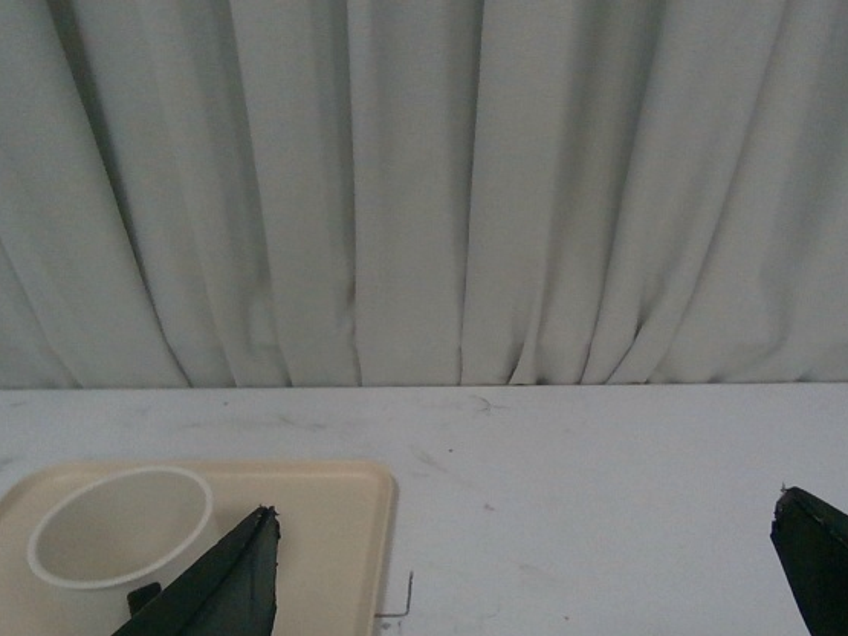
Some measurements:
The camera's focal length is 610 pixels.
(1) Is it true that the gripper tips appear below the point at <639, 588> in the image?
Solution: No.
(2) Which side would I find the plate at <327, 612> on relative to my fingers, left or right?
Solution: I'd say left.
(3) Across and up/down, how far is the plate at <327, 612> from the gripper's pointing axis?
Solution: Go 0.088 m to the left and 0.257 m down.
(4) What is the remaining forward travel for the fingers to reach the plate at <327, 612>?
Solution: Estimated 0.184 m.
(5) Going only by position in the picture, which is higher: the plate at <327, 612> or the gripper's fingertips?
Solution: The gripper's fingertips are higher in the picture.
